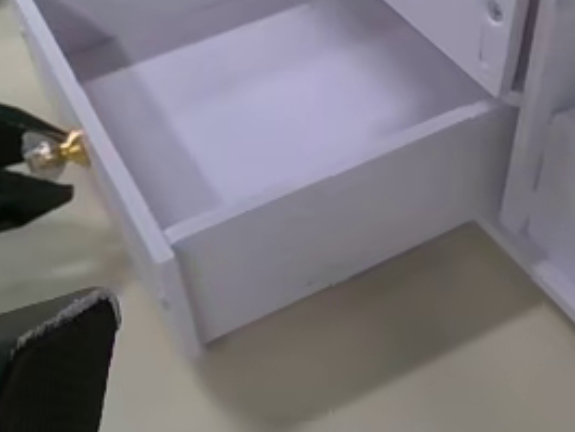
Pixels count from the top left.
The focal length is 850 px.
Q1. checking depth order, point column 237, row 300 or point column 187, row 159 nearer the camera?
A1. point column 237, row 300

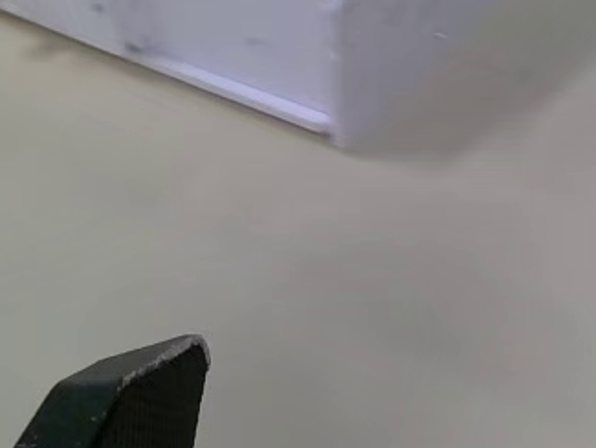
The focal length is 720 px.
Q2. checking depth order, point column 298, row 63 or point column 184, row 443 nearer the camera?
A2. point column 184, row 443

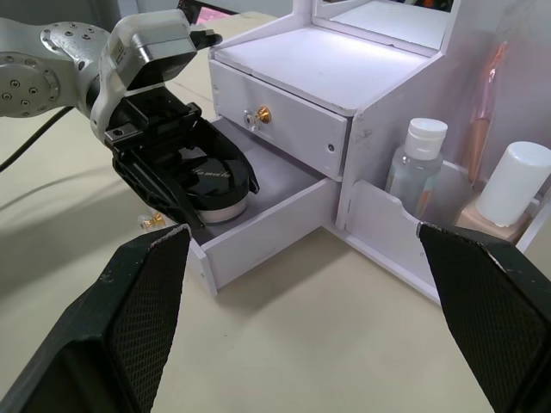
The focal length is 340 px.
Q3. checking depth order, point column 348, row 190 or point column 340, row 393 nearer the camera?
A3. point column 340, row 393

